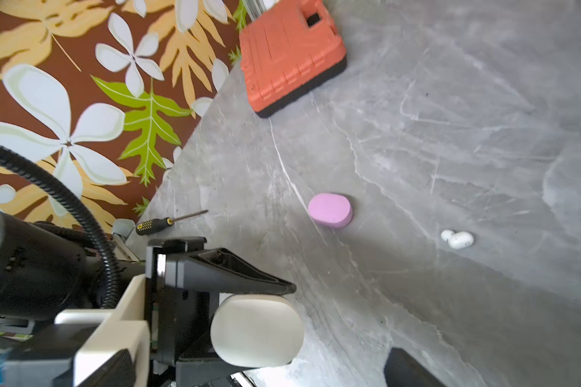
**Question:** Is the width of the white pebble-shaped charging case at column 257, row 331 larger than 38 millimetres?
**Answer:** yes

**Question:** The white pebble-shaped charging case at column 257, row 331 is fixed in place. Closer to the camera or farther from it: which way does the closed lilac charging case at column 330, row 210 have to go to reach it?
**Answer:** closer

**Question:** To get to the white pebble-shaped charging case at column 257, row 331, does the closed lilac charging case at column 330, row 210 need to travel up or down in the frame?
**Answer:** down

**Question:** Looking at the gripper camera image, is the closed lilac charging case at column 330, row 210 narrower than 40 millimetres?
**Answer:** no

